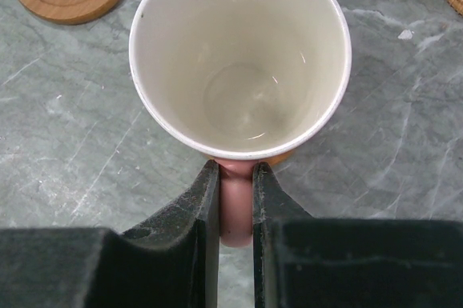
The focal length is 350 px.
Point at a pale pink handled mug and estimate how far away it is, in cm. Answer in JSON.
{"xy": [239, 49], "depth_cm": 19.2}
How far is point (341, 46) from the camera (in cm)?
13.0
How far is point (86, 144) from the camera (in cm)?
23.9
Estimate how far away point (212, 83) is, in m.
0.212
